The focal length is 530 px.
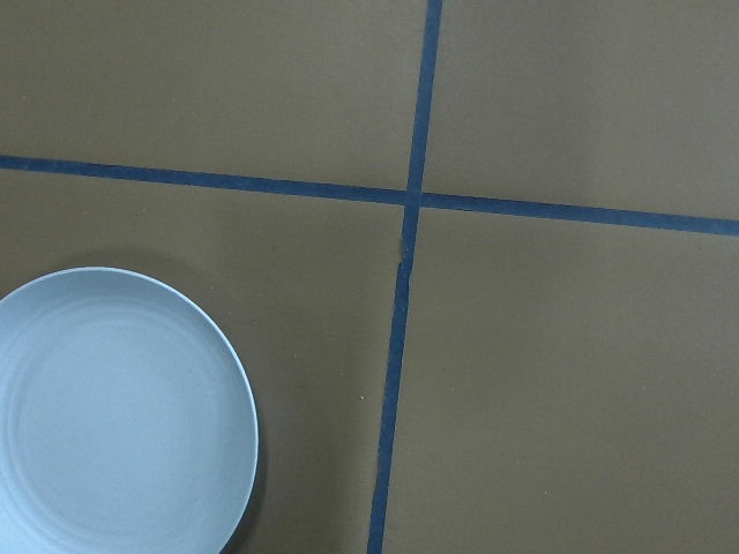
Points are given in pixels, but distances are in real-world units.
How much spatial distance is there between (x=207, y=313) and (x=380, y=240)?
13.6 centimetres

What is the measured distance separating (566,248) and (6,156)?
41.8 cm

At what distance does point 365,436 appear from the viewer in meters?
0.375

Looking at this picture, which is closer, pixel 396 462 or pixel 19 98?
pixel 396 462

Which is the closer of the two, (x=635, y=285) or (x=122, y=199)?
(x=635, y=285)

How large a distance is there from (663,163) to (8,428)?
1.647 feet

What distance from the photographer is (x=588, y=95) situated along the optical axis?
1.206ft

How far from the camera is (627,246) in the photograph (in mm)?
363

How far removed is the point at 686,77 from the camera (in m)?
0.362

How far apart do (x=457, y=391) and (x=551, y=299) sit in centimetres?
9.0

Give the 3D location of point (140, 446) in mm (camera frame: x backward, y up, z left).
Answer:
(-383, -123, 166)

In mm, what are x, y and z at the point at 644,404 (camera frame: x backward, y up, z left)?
(-360, -87, -185)

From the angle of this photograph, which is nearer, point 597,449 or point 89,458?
point 597,449

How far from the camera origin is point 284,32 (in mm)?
387

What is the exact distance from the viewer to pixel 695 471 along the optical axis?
35.6cm

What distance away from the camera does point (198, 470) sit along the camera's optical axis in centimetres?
37.8

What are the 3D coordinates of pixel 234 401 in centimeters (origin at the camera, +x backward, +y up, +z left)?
(-37.0, -8.7, 9.4)

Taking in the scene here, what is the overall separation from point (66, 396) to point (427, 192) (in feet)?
0.986

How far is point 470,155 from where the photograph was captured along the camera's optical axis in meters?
0.373

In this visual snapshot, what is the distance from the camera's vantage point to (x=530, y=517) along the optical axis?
1.192 ft

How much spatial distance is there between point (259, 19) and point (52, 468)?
0.360 m
